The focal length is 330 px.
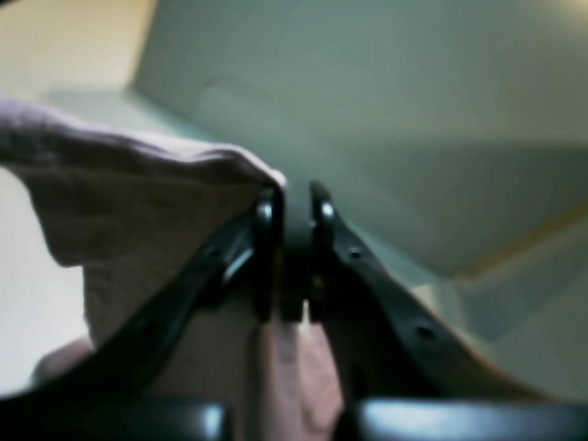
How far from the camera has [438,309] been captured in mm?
676

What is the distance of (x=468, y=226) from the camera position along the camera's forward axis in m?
0.67

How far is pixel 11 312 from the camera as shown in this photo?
0.919ft

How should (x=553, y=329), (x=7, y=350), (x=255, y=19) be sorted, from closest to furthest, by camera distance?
1. (x=7, y=350)
2. (x=255, y=19)
3. (x=553, y=329)

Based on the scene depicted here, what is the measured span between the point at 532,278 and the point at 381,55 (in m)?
0.56

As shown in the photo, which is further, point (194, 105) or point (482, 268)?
point (482, 268)

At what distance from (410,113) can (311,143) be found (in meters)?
0.16

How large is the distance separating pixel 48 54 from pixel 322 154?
444mm

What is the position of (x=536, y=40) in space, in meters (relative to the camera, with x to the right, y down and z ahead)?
(0.317, -0.235, 0.440)

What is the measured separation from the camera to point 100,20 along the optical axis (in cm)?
60.1

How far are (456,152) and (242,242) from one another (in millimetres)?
562

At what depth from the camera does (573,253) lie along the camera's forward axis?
2.150ft

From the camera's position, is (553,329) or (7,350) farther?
(553,329)

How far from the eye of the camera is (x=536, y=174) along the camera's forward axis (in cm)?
57.4

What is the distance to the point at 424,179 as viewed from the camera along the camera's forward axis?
1.971ft

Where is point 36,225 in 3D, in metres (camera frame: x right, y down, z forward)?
(-0.267, 0.005, 0.335)

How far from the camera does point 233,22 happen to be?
18.01 inches

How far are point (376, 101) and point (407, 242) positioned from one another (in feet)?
1.05

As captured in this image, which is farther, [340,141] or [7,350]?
[340,141]

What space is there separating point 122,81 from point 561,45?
2.086 ft

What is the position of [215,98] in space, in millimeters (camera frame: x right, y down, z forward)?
(-126, -194, 529)

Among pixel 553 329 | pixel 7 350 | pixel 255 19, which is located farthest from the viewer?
pixel 553 329

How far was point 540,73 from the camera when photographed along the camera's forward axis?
1.532 ft
